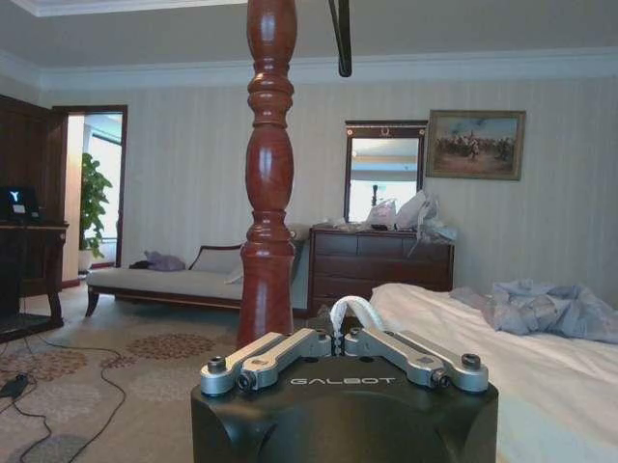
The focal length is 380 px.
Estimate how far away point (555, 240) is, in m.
3.247
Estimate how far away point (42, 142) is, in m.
4.012
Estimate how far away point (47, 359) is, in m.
2.232
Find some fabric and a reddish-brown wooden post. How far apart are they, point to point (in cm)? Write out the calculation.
Fabric: at (556, 383), depth: about 60.8 cm
Reddish-brown wooden post: at (266, 253), depth: about 59.5 cm
Gap across the image: about 50.9 cm
Depth gap = 60.8 - 59.5 = 1.3 cm
Straight-line distance = sqrt(gap across the image^2 + depth gap^2) = sqrt(50.9^2 + 1.3^2) = 50.9 cm
